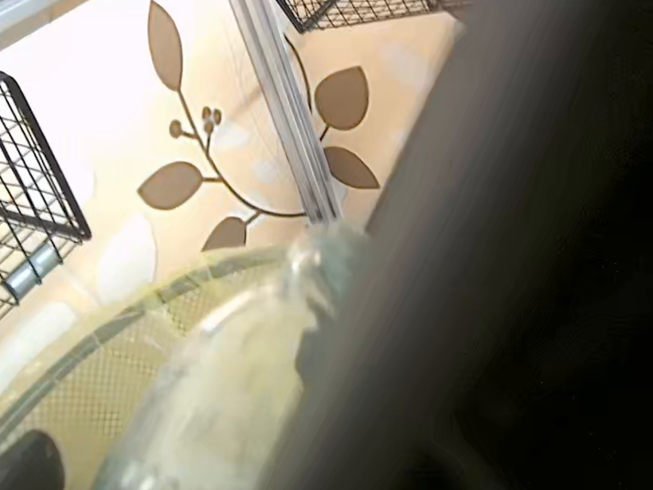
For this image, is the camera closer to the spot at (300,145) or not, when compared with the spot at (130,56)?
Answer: Nope.
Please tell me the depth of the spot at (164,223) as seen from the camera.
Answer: ~0.527 m.
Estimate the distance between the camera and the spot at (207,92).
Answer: ~0.563 m.
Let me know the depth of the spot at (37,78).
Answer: ~0.395 m.
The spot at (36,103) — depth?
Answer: ~0.397 m.
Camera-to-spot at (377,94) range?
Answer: ~0.618 m.
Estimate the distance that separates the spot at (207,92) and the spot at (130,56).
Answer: ~0.107 m.
